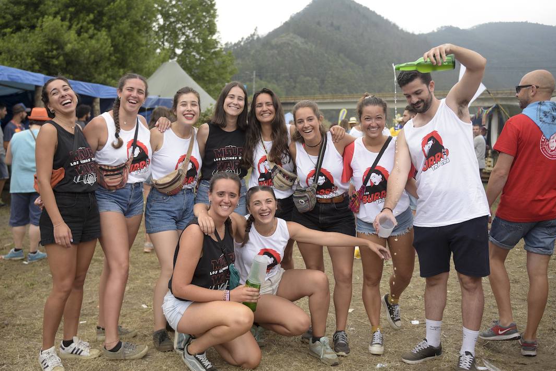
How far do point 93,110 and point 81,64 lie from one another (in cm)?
465

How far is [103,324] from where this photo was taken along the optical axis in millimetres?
3683

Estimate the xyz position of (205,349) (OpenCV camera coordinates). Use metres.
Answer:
(-0.51, 1.14, 3.22)

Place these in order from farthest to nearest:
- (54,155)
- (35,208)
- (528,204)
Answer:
(35,208)
(528,204)
(54,155)

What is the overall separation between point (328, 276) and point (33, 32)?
17.0m

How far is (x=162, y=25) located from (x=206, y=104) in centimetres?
1738

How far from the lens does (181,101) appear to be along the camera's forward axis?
3.73 metres

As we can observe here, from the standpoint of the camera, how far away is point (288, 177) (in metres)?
3.74

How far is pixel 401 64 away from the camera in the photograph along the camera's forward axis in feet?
10.7

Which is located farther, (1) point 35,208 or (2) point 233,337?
(1) point 35,208

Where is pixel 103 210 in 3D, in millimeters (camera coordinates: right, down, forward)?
(-1271, 185, 3329)

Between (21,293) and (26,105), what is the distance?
10.2m

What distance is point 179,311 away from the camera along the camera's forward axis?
3.20 m

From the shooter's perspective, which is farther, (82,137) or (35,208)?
(35,208)

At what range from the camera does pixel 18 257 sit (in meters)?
6.24

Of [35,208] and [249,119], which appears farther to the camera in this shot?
[35,208]

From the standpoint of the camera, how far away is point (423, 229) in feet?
10.7

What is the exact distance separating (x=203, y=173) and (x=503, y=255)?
8.33 ft

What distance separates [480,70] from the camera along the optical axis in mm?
2958

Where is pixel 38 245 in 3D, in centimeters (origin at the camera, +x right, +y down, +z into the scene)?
(-336, 85, 640)

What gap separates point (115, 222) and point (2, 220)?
21.9ft

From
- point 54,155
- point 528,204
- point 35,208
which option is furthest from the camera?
point 35,208

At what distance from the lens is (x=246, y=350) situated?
3332 millimetres
